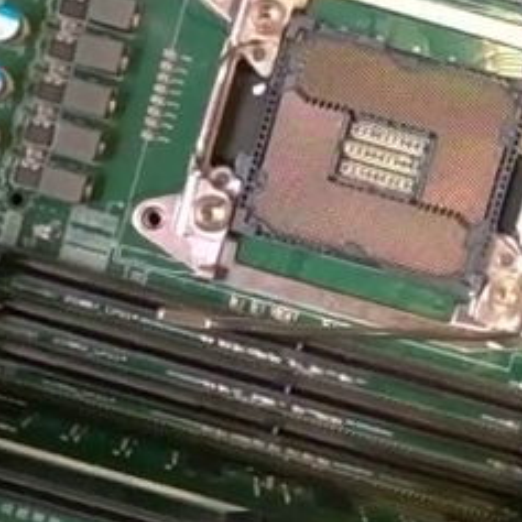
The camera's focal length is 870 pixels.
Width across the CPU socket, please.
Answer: About 2 inches.
